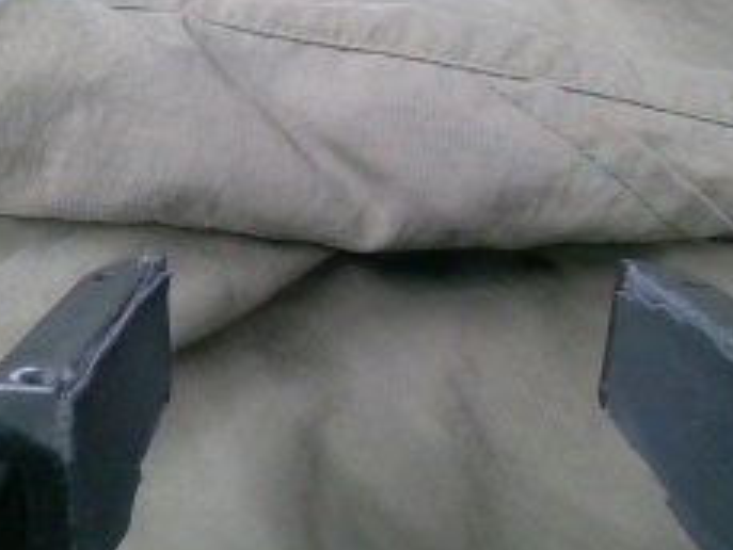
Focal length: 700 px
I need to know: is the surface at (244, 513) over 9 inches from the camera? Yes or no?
no
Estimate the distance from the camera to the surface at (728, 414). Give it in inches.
Estimated at 2.9 inches.
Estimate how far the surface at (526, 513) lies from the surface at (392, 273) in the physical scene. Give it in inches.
Looks like 2.1 inches.
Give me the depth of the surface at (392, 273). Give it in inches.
5.9 inches.
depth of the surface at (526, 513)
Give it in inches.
Estimated at 5.1 inches.
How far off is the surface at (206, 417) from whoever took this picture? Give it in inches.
About 5.3 inches.
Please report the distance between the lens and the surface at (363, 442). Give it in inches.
About 5.5 inches from the camera.
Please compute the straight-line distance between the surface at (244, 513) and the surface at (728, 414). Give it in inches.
3.6 inches or so.
